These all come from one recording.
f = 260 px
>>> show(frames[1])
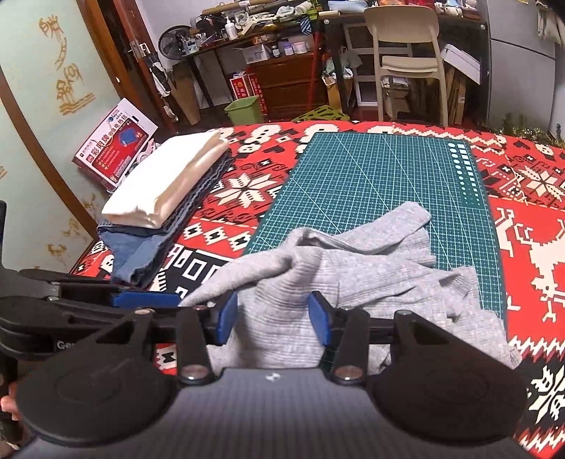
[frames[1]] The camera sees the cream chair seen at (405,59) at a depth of 1015 millimeters.
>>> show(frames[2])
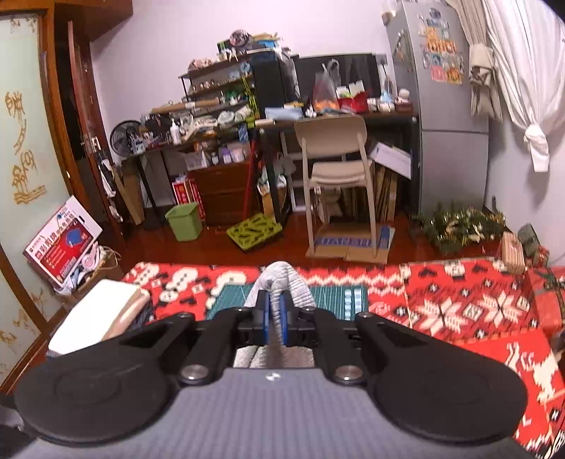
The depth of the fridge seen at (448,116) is 1161 millimeters.
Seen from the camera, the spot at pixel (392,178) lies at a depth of 1540 millimeters.
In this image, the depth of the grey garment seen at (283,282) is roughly 150 millimeters.
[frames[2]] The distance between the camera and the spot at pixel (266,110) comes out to 1497 millimeters.
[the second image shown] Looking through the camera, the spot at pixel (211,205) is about 2005 millimeters away.
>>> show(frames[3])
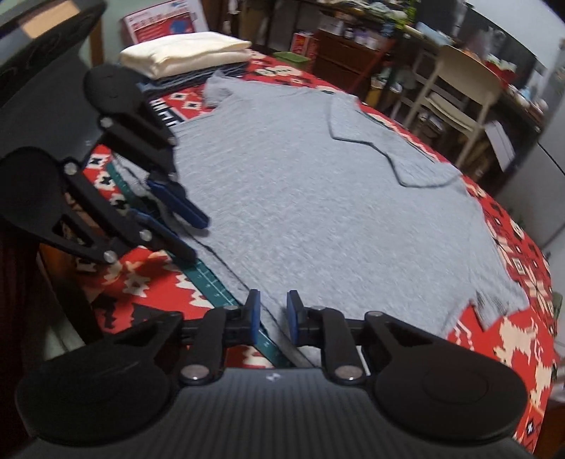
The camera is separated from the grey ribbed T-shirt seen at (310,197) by 269 millimeters.
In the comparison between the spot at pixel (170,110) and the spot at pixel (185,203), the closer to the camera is the spot at pixel (185,203).
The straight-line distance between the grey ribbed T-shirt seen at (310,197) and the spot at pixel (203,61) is 327 millimeters.
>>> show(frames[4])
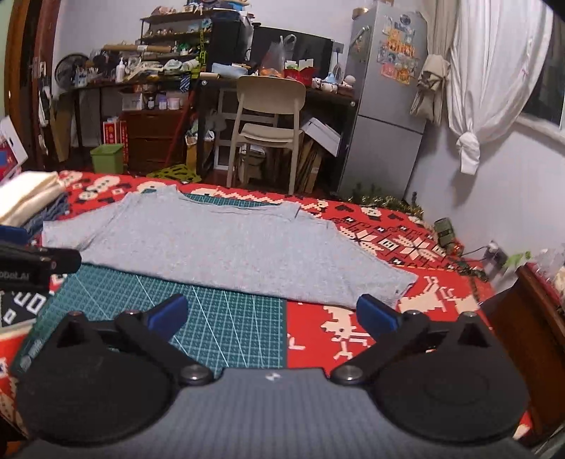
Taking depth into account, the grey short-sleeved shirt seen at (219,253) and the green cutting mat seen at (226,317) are 111 millimeters apart.
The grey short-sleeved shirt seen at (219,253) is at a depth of 365 millimeters.
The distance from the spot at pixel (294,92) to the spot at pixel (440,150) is 1016 millimeters.
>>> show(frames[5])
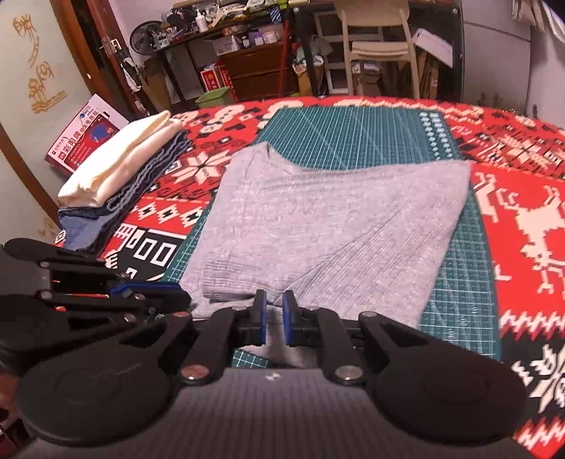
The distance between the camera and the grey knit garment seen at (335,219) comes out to 215 millimeters.
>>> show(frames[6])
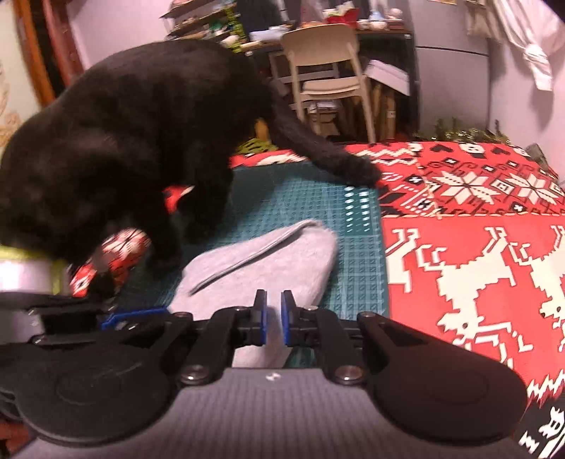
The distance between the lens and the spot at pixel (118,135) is 191 millimeters.
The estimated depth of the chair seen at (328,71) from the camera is 1527 millimeters.
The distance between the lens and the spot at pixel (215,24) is 1458 millimeters.
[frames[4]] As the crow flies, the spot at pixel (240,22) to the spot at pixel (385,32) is 903 millimeters.
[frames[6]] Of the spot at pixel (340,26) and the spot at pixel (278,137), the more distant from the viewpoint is the spot at pixel (340,26).
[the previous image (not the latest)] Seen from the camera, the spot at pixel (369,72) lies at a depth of 1330 millimeters.
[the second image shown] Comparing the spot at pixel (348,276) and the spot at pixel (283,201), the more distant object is the spot at pixel (283,201).
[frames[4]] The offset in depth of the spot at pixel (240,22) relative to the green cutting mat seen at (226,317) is 966 millimeters.
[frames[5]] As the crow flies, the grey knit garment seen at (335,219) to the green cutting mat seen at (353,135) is 189 millimeters.
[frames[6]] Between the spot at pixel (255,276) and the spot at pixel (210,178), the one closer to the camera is the spot at pixel (255,276).
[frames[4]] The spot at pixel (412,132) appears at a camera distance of 1479 millimeters.
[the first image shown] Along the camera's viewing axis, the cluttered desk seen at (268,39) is 1448 millimeters out.
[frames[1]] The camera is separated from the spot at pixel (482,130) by 1107 millimeters.
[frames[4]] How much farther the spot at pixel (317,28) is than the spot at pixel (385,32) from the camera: 429 millimeters.
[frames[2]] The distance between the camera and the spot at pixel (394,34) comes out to 1272 millimeters.
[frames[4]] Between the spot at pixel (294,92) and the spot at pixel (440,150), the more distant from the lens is the spot at pixel (440,150).
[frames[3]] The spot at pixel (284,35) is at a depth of 2009 millimeters.
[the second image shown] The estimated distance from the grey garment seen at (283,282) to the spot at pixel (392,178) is 1634 millimeters.
